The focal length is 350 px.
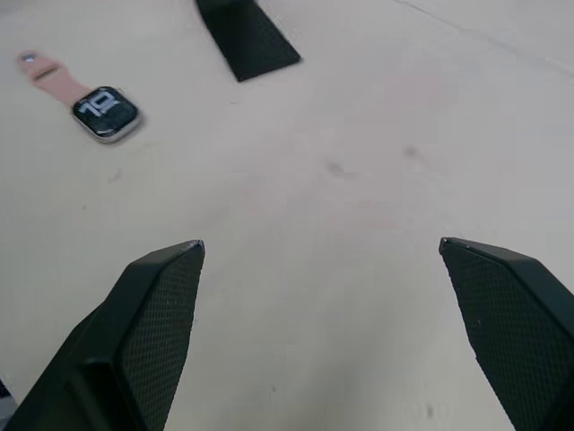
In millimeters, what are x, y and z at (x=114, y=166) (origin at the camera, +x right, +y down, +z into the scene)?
(-119, -34, 238)

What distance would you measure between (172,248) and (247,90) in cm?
20.7

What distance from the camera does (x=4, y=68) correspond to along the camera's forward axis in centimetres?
27.9

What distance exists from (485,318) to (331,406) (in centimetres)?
11.5

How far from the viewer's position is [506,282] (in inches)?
2.87

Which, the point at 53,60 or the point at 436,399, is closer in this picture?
the point at 436,399

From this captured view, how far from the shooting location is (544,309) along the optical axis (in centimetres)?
6.3

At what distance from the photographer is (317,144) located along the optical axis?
247mm

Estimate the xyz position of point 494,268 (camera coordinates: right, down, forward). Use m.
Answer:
(0.045, 0.011, 0.077)

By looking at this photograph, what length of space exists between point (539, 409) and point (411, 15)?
342 mm

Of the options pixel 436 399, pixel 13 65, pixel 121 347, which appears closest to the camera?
pixel 121 347

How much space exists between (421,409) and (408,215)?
0.352 ft

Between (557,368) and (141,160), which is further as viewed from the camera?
(141,160)

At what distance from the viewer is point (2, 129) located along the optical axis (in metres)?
0.25

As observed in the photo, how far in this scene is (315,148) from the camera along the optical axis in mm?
245

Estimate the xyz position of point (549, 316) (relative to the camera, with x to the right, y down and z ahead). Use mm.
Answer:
(46, 17, 61)

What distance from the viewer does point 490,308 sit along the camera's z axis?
79mm

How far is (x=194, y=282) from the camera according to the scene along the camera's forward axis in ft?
0.32

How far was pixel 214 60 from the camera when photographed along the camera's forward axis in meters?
0.29

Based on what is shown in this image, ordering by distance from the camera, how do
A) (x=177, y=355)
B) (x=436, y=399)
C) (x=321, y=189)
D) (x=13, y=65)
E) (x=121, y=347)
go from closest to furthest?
1. (x=121, y=347)
2. (x=177, y=355)
3. (x=436, y=399)
4. (x=321, y=189)
5. (x=13, y=65)

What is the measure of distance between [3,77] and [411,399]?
1.184 feet

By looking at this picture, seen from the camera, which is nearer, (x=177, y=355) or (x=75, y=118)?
(x=177, y=355)

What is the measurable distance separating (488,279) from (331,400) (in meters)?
0.12
